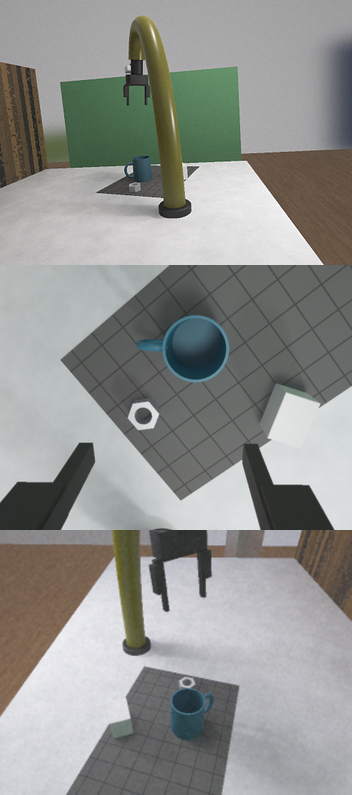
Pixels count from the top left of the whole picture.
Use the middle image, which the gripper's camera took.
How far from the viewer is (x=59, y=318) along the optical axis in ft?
1.398

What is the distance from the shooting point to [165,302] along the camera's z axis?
1.340 ft

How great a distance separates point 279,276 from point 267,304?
0.037 metres

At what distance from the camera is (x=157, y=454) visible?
46.4 cm

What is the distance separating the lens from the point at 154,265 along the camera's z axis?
0.399m

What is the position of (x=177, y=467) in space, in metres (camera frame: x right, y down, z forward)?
(0.002, 0.105, 0.467)

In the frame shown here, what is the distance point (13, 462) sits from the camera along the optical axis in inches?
19.21

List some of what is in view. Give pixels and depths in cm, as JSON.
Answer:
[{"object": "nut", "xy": [141, 421], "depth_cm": 44.1}, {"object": "box", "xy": [289, 415], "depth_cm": 37.8}, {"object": "mug", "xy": [191, 348], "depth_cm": 41.7}]

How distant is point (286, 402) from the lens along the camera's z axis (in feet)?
1.227

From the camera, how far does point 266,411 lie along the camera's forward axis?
0.424 metres

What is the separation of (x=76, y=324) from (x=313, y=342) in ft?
1.048

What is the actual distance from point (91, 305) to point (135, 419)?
166mm

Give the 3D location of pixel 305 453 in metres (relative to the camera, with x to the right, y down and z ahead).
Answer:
(0.187, 0.081, 0.446)

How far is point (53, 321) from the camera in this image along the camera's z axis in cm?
42.7
